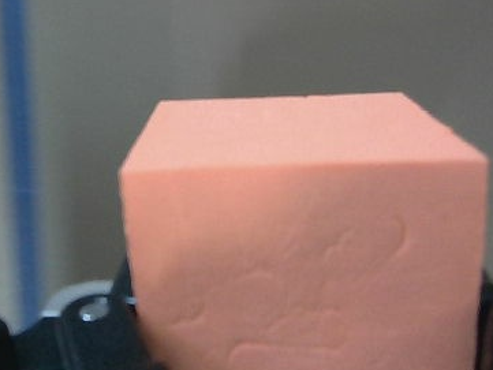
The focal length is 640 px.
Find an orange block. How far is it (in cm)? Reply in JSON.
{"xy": [306, 231], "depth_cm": 11.1}
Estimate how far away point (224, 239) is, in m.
0.111
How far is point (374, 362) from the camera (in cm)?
11.5
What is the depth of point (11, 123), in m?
0.227
